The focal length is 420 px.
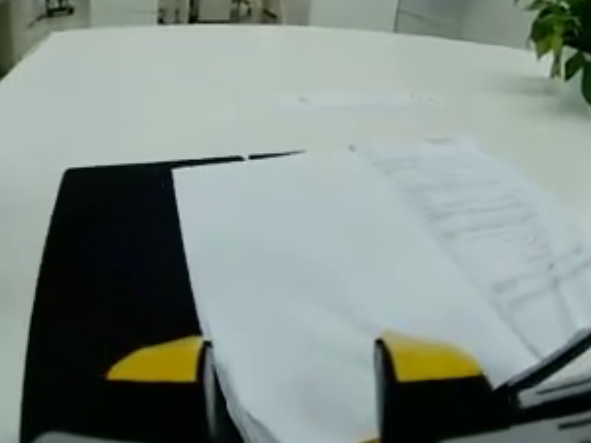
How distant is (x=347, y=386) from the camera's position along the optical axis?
217 millimetres

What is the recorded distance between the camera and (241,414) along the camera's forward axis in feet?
0.656

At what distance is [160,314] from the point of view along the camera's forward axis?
0.249 meters

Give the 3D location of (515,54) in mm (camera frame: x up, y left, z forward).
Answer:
(553, -772, 1212)

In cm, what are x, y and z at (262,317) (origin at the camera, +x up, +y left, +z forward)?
(-6.1, 2.0, 25.5)

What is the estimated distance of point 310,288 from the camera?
27.8 centimetres

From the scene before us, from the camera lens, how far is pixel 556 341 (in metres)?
0.235

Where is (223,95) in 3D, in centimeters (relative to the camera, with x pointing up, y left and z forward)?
(17.7, 10.3, 56.4)

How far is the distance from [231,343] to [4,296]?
16.0cm

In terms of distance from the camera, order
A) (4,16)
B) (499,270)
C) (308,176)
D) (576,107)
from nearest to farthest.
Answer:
1. (499,270)
2. (308,176)
3. (576,107)
4. (4,16)

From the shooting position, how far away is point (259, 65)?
702mm

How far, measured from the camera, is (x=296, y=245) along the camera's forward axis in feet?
1.028

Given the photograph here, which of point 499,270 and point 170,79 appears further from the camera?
point 170,79

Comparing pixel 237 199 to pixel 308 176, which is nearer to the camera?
pixel 237 199

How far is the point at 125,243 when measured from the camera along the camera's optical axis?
297 millimetres

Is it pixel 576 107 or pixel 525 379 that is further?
pixel 576 107

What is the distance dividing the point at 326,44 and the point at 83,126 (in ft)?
2.119

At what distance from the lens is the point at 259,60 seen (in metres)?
0.729

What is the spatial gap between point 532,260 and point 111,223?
0.345 meters

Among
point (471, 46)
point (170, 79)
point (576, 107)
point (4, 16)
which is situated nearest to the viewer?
point (170, 79)

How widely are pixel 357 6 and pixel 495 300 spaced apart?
9.648 feet

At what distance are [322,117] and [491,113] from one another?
1.046 ft

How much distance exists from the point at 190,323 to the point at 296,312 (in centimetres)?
6.7
